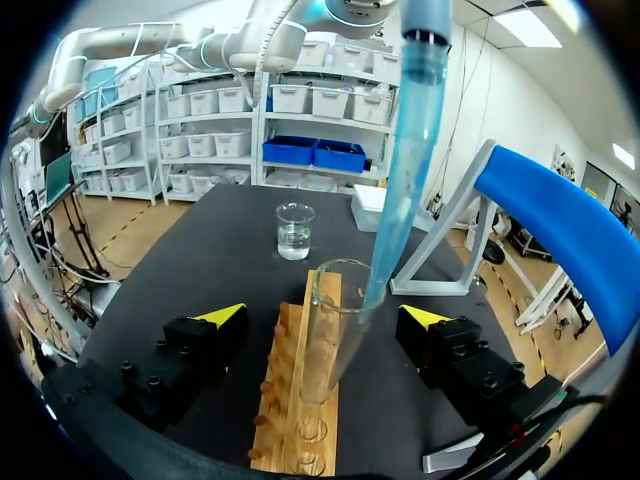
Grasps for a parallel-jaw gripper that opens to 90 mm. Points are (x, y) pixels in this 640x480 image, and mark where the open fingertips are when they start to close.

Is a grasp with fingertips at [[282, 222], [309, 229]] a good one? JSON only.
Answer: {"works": false, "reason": "too_narrow"}

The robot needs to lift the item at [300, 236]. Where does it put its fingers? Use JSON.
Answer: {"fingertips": [[270, 225], [319, 228]]}

